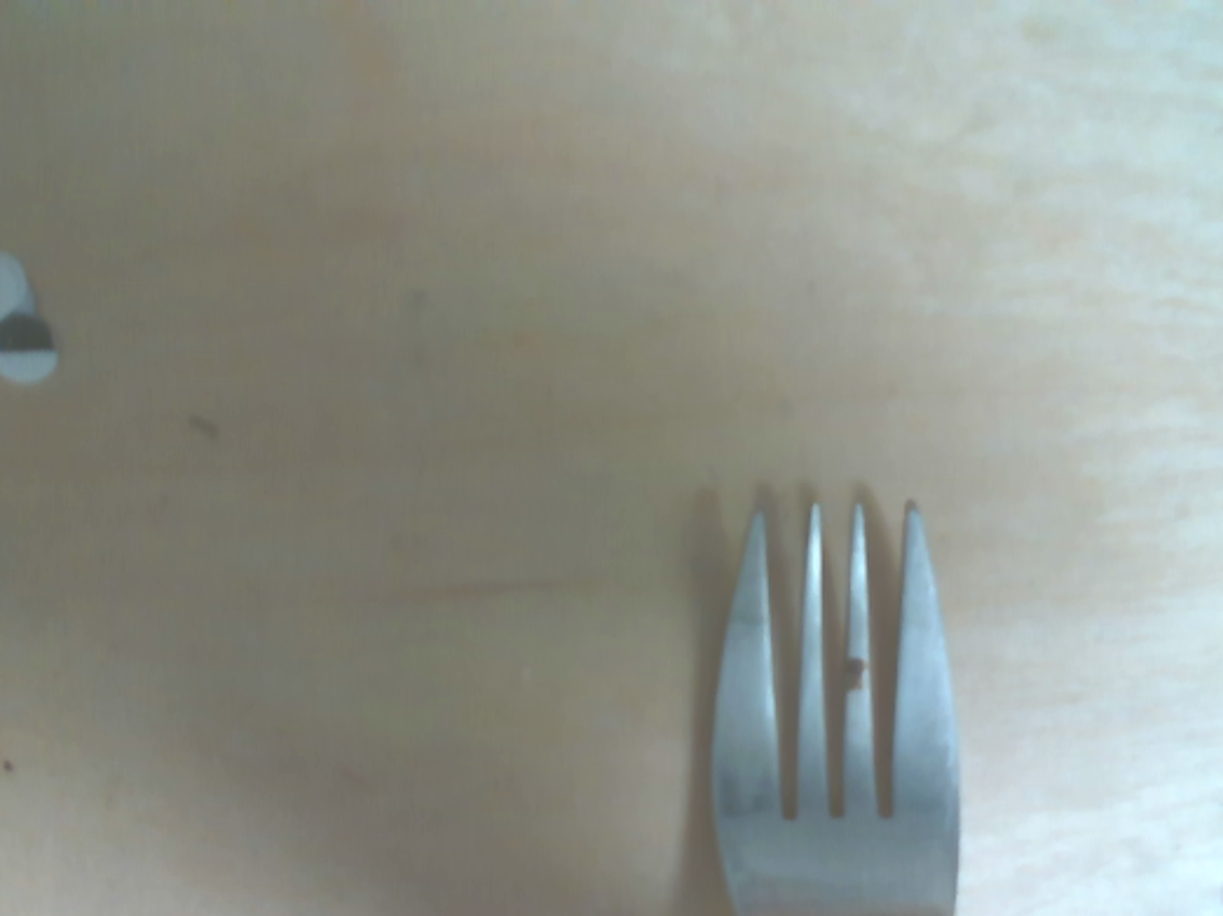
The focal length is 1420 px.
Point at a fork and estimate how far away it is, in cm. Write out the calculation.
Position in the image: (844, 900)
Endpoints: (715, 815), (957, 815)
Span in the image = 957 - 715 = 242 px
Actual span ≈ 2.5 cm
Distance = focal length × actual span / span in the image = 1420 × 2.5 / 242 = 14.7 cm
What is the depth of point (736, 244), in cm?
15.6
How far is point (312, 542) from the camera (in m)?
0.157
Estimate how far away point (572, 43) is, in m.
0.155
